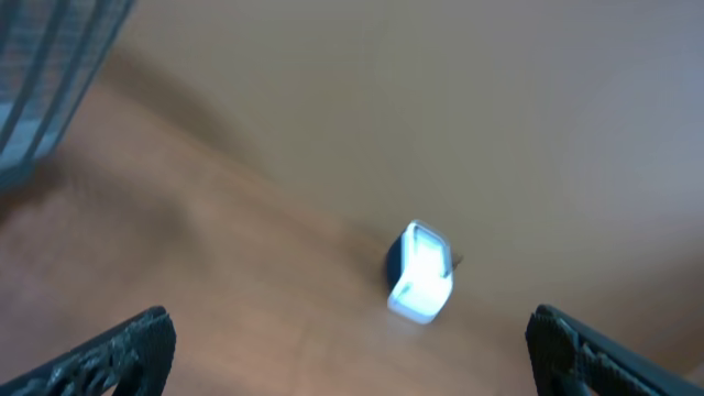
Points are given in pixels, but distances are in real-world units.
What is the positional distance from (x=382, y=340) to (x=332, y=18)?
0.46 metres

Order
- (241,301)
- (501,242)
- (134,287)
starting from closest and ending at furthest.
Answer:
(134,287) < (241,301) < (501,242)

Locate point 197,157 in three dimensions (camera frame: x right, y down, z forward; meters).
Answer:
(-0.237, -0.063, 0.546)

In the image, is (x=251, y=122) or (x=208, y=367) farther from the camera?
(x=251, y=122)

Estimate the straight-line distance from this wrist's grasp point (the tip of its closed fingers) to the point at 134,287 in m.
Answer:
0.28

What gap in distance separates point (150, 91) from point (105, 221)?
310mm

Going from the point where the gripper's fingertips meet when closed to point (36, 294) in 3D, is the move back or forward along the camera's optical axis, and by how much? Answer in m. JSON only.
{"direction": "forward", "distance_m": 0.159}

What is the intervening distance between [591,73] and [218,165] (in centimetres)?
60.8

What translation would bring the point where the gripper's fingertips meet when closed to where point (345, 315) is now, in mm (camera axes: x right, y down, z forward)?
(-7, 111, 351)

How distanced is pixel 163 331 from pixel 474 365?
0.54 m

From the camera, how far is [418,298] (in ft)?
1.77

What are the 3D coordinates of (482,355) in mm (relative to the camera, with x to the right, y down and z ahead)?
(207, 250, 566)

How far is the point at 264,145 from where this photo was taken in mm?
609

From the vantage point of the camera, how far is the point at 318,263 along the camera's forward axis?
1.656 feet

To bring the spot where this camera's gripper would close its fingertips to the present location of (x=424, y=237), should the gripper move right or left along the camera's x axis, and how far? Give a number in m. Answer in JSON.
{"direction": "right", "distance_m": 0.120}

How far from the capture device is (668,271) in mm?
725

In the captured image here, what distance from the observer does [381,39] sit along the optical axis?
0.54 m

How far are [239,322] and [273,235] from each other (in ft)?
0.56

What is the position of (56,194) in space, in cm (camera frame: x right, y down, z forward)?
(-28.1, -0.5, 33.6)

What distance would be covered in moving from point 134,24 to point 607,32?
713 mm

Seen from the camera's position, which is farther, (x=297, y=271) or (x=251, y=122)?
(x=251, y=122)

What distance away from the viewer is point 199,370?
27.9cm

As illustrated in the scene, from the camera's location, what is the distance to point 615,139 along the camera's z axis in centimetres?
60.6

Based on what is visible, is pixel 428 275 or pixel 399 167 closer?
pixel 428 275

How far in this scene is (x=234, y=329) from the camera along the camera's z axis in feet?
1.08

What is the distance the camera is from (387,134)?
0.60 metres

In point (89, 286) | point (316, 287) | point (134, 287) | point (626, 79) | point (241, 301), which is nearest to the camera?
point (89, 286)
